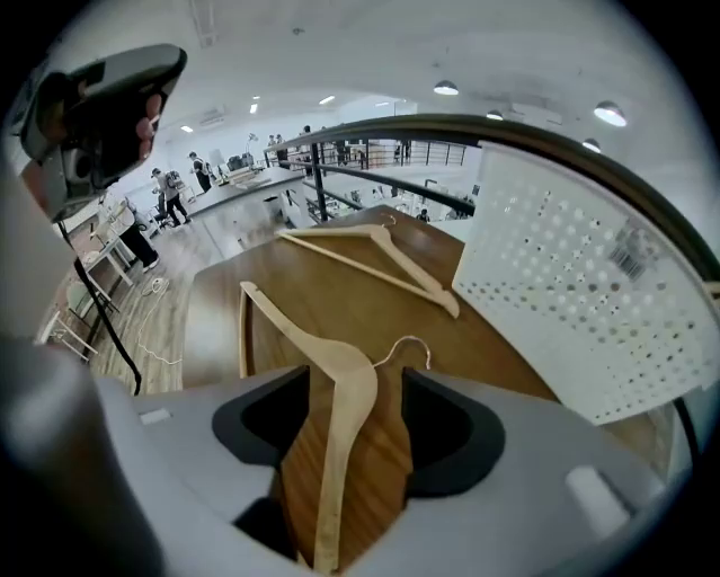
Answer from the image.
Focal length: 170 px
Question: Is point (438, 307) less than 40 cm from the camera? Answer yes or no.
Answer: yes

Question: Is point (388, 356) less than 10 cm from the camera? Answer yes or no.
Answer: no

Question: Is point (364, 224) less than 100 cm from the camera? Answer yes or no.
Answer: yes

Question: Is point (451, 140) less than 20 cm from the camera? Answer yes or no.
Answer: no

